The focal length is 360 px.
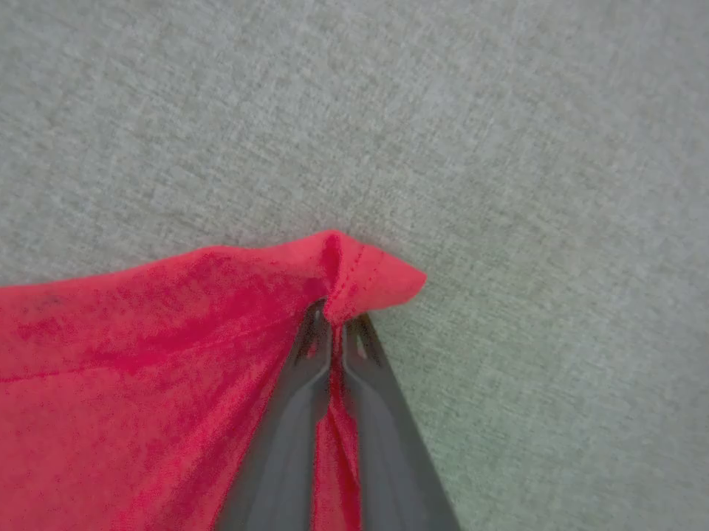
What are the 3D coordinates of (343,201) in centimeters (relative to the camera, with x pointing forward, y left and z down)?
(9.1, 0.3, -1.6)

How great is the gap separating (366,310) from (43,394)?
7.4 centimetres

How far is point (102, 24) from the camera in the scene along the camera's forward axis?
0.252 ft

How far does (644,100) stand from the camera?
0.112 meters

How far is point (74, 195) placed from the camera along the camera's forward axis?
0.254ft

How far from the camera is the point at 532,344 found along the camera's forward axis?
10.7 centimetres

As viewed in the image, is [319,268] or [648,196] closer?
[319,268]

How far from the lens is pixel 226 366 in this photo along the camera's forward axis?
0.084m

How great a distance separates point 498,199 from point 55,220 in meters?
0.109

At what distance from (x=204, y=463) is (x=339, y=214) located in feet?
0.219

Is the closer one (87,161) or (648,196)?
(87,161)

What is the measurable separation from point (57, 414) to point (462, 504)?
107mm

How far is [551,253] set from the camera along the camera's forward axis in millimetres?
106

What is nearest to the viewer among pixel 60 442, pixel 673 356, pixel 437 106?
pixel 60 442

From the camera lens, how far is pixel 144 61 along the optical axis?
0.079 m

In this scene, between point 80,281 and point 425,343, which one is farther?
point 425,343

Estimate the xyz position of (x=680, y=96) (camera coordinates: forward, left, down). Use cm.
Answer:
(11.5, -10.3, -5.3)

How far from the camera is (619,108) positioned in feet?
0.359

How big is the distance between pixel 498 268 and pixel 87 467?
111 millimetres

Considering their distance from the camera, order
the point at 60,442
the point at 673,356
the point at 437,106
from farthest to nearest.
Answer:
the point at 673,356
the point at 437,106
the point at 60,442

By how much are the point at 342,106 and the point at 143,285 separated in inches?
2.46

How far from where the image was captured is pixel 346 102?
0.090m

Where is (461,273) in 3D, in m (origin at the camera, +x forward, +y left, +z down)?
(0.100, -0.029, 0.002)
